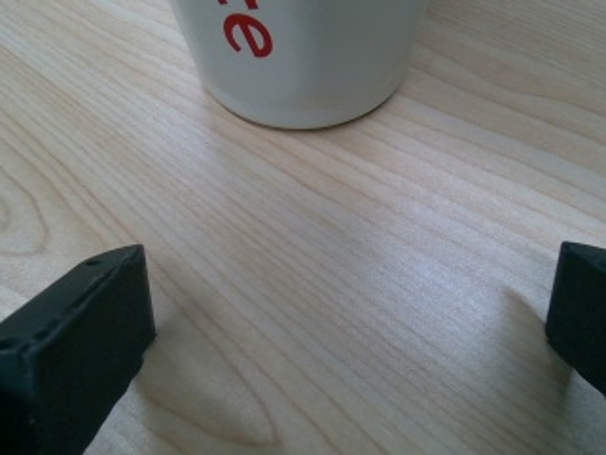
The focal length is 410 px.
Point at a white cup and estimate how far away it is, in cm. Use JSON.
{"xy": [300, 59], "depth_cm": 9.4}
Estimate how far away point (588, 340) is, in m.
0.072
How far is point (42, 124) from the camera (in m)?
0.120
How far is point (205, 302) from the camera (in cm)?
9.6
